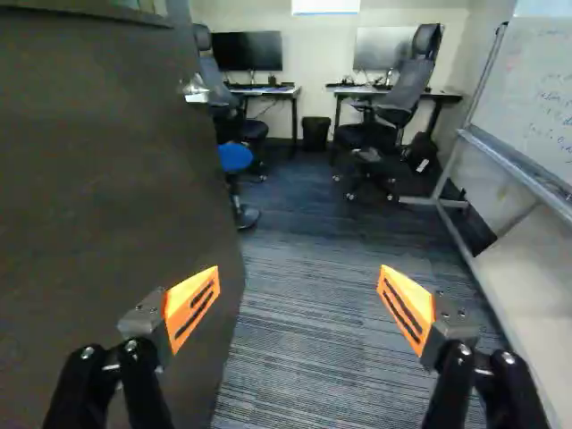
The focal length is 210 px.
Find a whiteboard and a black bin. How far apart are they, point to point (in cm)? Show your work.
Whiteboard: pixel (523, 109), depth ≈ 97.9 cm
Black bin: pixel (315, 125), depth ≈ 272.6 cm
Offset across the image ≈ 108.3 cm
Depth offset = 272.6 - 97.9 = 174.7 cm
Distance = sqrt(offset across the image^2 + depth offset^2) = sqrt(108.3^2 + 174.7^2) = 205.5 cm
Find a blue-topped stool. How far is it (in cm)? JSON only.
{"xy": [237, 158], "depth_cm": 138.1}
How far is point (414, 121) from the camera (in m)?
2.653
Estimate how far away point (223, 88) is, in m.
2.027
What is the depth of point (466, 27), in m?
2.074
